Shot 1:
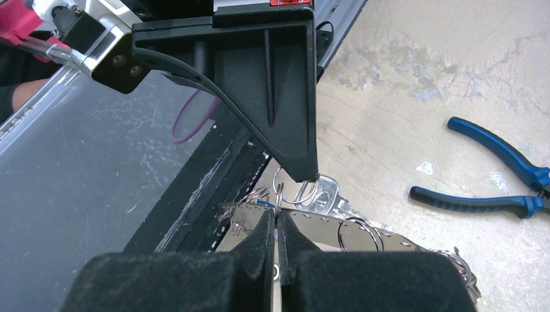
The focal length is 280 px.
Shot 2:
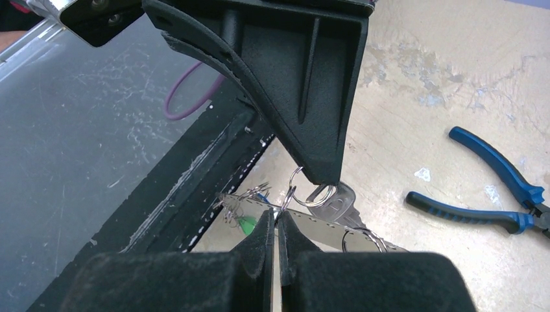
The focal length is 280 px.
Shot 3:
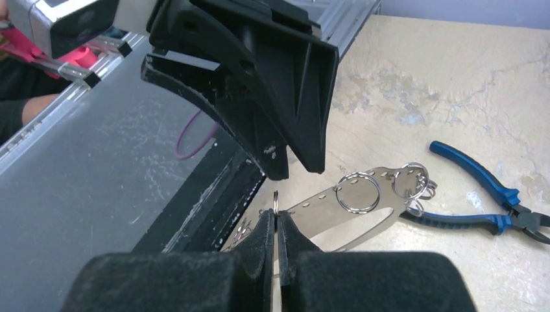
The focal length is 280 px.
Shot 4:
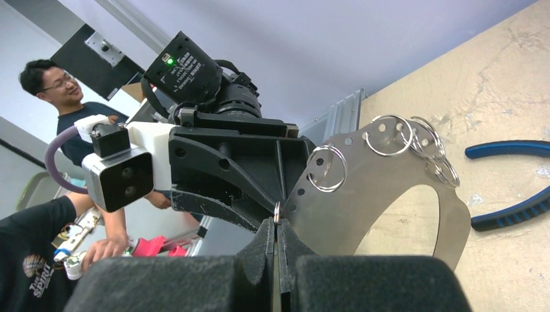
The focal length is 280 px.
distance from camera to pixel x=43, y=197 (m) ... 2.153
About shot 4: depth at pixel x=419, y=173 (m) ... 0.168
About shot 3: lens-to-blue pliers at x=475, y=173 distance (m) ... 0.327
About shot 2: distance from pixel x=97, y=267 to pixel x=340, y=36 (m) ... 0.136
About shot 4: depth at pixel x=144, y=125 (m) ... 0.221
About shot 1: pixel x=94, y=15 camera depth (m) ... 0.172
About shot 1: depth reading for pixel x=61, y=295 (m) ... 0.355
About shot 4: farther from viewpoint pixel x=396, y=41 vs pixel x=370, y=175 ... pixel x=396, y=41
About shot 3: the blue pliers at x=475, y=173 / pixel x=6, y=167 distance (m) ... 0.818
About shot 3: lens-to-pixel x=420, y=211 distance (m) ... 0.316
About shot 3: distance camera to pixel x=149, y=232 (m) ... 0.398
